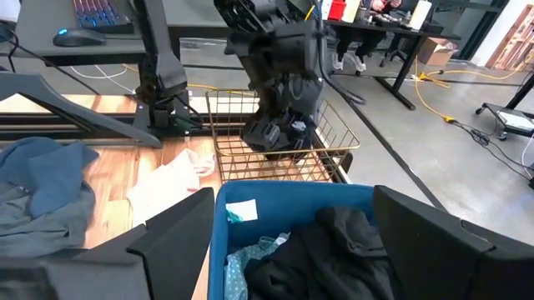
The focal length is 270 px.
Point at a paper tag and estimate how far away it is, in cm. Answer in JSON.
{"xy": [244, 209], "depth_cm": 40.7}
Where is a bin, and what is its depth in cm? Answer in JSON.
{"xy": [289, 200], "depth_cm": 41.8}
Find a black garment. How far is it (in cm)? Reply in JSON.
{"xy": [329, 265], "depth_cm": 33.7}
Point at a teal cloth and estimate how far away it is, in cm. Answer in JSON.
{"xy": [251, 250], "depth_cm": 41.8}
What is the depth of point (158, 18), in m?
0.50
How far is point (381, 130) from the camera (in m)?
2.48
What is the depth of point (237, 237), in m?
0.43
